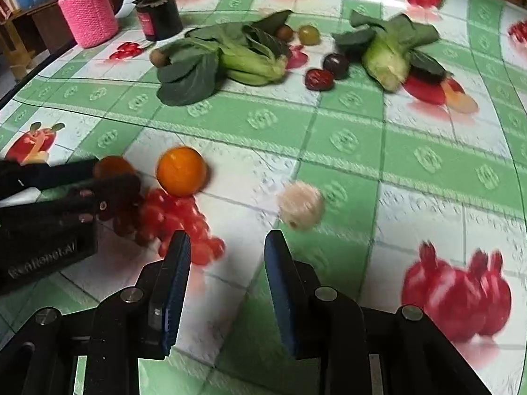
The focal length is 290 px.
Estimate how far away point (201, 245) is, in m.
0.168
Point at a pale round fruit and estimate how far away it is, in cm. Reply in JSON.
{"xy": [300, 205], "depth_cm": 15.3}
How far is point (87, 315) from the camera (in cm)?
7.2
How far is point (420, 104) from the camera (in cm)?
21.5
